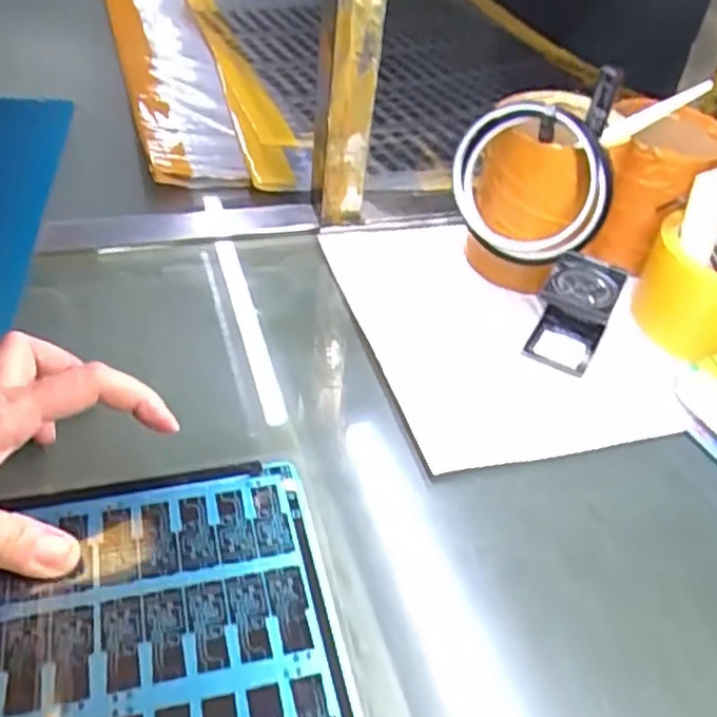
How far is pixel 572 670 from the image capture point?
29.1 centimetres

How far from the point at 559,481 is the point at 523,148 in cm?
18.9

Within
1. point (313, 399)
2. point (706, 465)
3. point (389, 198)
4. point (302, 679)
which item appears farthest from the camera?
point (313, 399)

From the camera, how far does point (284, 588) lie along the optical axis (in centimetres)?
30.0

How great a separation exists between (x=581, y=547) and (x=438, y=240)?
0.26 meters

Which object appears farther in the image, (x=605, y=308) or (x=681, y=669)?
(x=605, y=308)

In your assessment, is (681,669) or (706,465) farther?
(706,465)

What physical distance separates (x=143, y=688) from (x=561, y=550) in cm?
18.2

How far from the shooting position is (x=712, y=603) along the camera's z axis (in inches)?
12.30

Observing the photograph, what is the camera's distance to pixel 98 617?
28.5 cm

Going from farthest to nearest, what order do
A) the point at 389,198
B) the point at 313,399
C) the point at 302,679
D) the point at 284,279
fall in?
the point at 313,399
the point at 389,198
the point at 284,279
the point at 302,679

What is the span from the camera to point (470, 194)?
0.45m

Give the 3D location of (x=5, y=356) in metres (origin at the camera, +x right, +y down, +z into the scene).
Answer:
(-0.159, -0.001, 0.329)

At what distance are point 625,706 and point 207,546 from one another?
0.588ft

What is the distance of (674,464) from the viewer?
369mm

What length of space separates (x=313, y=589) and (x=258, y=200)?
0.32 meters

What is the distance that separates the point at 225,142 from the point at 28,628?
0.42 meters

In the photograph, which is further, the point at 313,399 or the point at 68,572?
the point at 313,399

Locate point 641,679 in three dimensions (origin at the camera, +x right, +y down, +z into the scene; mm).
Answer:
(113, 128, 290)

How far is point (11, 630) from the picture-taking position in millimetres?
279

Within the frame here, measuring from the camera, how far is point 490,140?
1.371 ft

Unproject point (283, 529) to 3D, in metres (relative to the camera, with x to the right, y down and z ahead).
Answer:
(-0.033, 0.076, 0.322)

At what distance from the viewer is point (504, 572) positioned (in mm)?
320
